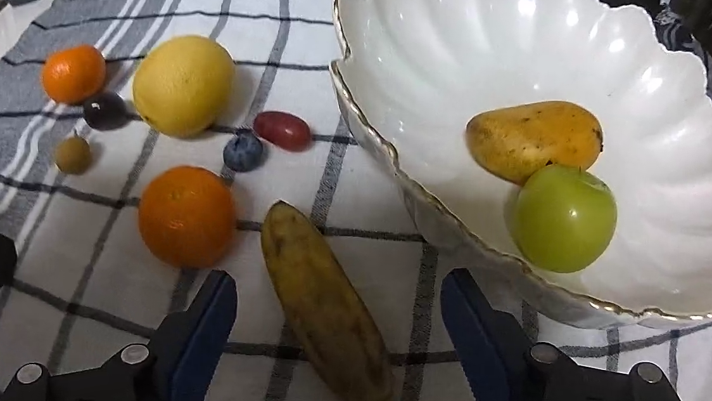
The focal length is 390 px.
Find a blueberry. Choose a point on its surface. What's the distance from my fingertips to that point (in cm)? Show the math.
Where the fingertips would meet: at (341, 280), depth ≈ 12.9 cm
Blueberry: at (242, 150), depth ≈ 19.7 cm
Ahead = object depth - fingertip depth = 19.7 - 12.9 = 6.8 cm
Right of the fingertips ≈ -5.0 cm
Down from the fingertips ≈ -4.8 cm
Straight-line distance = sqrt(ahead^2 + right^2 + down^2) = sqrt(6.8^2 + (-5.0)^2 + (-4.8)^2) = 9.7 cm
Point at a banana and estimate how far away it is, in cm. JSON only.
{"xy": [327, 308], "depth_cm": 13.8}
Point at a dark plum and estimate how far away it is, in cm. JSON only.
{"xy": [105, 111], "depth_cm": 20.7}
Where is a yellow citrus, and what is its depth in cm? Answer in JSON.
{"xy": [182, 85], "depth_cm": 18.4}
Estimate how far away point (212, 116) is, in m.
0.201
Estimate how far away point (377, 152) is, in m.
0.147
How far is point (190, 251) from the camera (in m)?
0.152
